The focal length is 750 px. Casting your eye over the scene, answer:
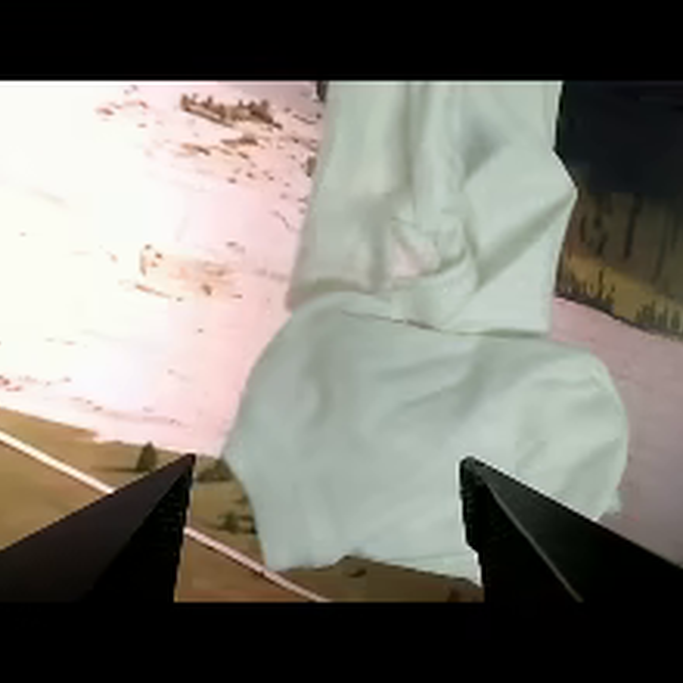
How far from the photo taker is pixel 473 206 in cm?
45.7

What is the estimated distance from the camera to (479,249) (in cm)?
46.5

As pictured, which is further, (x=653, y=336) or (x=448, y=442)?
(x=653, y=336)

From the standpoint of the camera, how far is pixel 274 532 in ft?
1.281

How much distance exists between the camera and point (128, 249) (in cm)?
31.8

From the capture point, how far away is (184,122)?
0.325 m

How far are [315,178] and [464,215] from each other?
0.393 feet

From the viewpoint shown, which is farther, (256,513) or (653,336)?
(653,336)

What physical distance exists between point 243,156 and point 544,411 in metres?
0.239

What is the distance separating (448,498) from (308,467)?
0.088m

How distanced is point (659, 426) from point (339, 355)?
0.360m

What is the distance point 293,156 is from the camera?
1.183 ft

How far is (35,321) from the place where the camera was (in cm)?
29.9

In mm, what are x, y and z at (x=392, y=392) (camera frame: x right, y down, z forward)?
(29, 29, 423)

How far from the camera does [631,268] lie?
57.6 cm

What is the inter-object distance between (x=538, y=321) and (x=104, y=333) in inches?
11.00

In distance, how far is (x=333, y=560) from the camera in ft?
1.363

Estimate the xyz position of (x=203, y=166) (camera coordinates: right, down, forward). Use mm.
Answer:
(-62, -79, 333)

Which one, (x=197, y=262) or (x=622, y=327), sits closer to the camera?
(x=197, y=262)

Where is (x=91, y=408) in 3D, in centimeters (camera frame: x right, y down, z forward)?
(-10.8, 2.9, 31.9)

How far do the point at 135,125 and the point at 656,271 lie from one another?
1.446 feet
